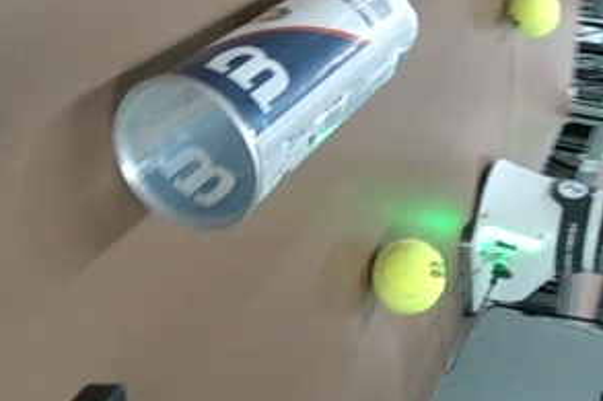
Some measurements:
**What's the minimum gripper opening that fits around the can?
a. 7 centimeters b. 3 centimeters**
a. 7 centimeters

